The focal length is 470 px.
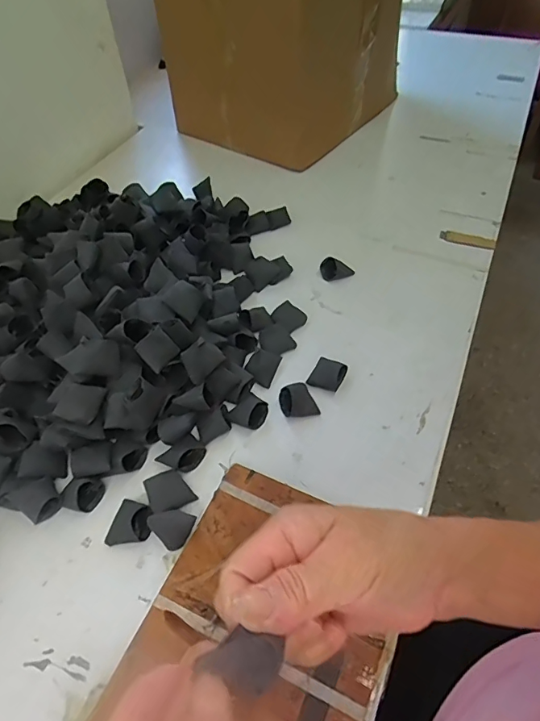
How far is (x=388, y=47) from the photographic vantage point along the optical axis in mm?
828

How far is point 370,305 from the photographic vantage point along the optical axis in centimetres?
61.1

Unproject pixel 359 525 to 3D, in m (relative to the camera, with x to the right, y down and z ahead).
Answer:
(0.041, 0.075, 0.214)

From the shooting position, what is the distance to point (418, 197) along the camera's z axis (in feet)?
2.487

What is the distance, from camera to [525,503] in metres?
1.189

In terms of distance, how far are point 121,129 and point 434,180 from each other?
0.580 meters

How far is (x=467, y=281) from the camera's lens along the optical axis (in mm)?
619

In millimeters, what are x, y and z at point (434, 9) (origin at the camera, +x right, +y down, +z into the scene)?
(433, -927, 1241)

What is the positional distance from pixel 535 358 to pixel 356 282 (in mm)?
1028

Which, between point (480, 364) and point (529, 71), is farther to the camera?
point (480, 364)

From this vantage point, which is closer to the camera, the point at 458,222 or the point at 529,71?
the point at 458,222

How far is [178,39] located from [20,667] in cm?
86.5

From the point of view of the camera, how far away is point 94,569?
411mm

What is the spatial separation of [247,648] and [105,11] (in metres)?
0.951

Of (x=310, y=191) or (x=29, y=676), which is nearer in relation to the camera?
(x=29, y=676)

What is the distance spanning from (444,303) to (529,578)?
40.9 centimetres

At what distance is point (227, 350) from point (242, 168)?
44.1 cm

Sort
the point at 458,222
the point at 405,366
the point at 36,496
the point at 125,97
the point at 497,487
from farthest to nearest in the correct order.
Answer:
the point at 497,487 > the point at 125,97 > the point at 458,222 > the point at 405,366 > the point at 36,496

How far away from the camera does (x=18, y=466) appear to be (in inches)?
17.79

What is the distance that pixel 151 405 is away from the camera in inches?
18.21

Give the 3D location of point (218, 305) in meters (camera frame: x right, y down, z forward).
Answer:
(-0.063, -0.067, 0.570)

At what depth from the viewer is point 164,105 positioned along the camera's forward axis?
38.26 inches

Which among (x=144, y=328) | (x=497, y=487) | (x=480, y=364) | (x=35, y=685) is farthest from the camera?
(x=480, y=364)
